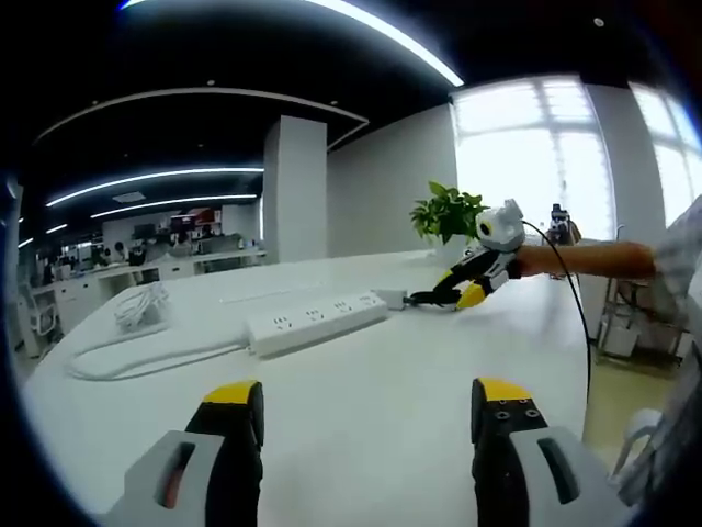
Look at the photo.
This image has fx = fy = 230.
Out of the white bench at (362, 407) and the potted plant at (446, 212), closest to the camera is the white bench.
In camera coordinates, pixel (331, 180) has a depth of 4035 millimeters.
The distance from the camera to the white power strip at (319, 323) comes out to 278 millimeters.
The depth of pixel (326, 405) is 162 millimeters.
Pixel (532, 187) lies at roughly 1665 millimeters from the camera.
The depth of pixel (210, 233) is 4409 millimeters.
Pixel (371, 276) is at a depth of 695 millimeters.
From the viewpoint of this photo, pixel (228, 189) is 4572 millimeters away.
